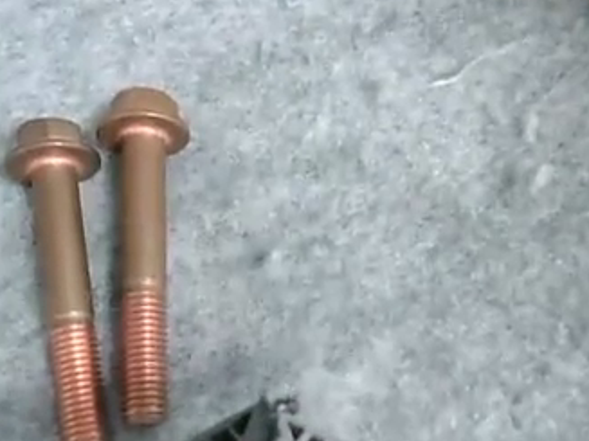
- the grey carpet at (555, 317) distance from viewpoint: 17.0 cm.
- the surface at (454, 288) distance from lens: 17.4 cm.
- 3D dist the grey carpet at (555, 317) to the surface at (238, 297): 6.8 cm.
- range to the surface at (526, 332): 16.9 cm.
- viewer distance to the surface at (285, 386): 16.7 cm.
